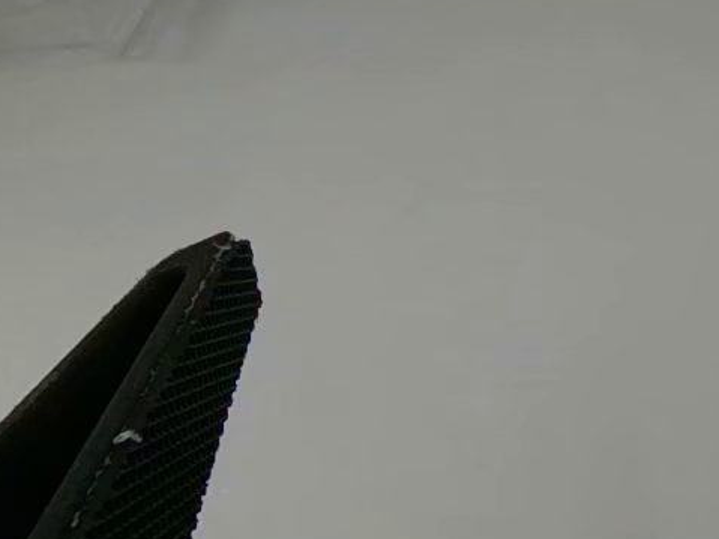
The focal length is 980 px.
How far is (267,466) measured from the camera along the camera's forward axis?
306mm

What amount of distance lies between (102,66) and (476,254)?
254 millimetres

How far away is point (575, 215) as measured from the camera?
36.4 cm

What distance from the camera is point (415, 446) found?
29.9 centimetres

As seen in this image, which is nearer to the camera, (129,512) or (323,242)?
(129,512)

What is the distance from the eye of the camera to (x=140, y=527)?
93 millimetres

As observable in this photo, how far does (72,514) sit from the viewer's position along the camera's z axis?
0.085m

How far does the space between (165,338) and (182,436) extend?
0.010 m

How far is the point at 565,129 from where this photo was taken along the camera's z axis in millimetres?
408

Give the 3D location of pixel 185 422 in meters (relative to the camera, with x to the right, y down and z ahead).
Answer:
(-0.017, 0.016, 0.105)

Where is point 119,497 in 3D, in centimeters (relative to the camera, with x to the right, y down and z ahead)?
(-2.0, 2.0, 8.9)

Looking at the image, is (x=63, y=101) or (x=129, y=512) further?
(x=63, y=101)

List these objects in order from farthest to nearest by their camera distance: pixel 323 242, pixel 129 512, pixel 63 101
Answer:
1. pixel 63 101
2. pixel 323 242
3. pixel 129 512

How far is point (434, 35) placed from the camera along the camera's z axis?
1.619 ft

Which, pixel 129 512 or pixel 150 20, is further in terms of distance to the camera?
pixel 150 20

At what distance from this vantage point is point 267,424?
0.319 metres

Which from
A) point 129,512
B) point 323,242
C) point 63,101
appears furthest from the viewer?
point 63,101

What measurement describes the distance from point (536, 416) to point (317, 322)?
0.296ft

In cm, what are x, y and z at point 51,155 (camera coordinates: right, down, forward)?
(-13.2, -5.0, 46.4)

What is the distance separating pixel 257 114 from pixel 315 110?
2.7 cm

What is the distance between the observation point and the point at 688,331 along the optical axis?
1.013 feet

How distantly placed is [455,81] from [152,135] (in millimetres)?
138

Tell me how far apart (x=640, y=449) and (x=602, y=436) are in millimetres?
12
